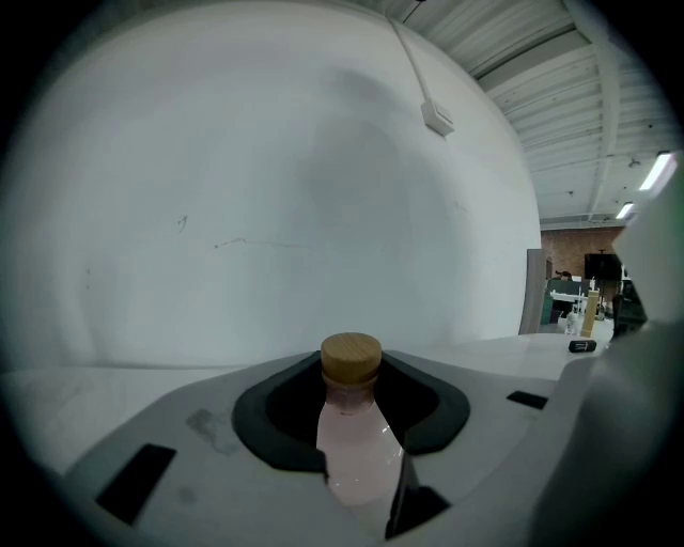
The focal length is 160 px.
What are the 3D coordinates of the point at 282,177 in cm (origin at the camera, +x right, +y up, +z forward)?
(-9.1, 14.1, 20.9)

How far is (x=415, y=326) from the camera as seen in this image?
1.021 ft

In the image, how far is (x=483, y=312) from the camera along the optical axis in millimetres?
438

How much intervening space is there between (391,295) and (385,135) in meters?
0.328

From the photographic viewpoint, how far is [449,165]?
0.346 metres

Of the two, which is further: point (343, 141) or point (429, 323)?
point (429, 323)

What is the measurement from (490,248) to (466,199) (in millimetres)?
203

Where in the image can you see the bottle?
(355,454)

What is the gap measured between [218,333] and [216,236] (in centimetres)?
13.5

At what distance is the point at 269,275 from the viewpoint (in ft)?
0.690

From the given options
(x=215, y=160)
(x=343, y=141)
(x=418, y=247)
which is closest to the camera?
(x=215, y=160)

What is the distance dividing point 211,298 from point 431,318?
1.342 ft

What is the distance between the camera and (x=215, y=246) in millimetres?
181

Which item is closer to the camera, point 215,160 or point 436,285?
point 215,160

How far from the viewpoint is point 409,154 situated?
0.293 m

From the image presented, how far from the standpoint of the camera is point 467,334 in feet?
1.310

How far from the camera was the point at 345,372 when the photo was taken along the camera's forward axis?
0.079 meters

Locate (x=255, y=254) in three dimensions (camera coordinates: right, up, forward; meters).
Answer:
(-0.121, 0.025, 0.203)
